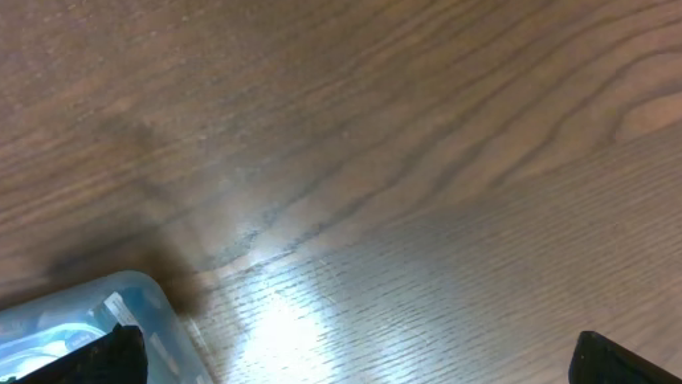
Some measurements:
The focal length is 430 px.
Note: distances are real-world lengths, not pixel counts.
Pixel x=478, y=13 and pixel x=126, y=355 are 22 cm apart.
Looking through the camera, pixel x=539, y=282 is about 27 cm away.
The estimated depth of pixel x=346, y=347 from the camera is 27 cm.
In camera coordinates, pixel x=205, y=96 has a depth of 23 cm.
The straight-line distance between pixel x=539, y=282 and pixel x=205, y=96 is 23 cm.
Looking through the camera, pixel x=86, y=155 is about 24 cm away.
